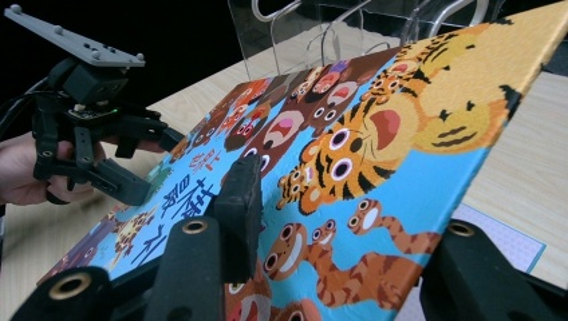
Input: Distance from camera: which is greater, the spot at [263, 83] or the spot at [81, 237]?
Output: the spot at [81, 237]
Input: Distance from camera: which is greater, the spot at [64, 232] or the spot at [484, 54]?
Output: the spot at [64, 232]
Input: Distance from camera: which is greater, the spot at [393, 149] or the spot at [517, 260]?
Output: the spot at [517, 260]
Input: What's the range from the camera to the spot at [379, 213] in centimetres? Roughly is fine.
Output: 7 cm
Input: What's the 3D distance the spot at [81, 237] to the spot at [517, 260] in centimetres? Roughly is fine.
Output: 37 cm
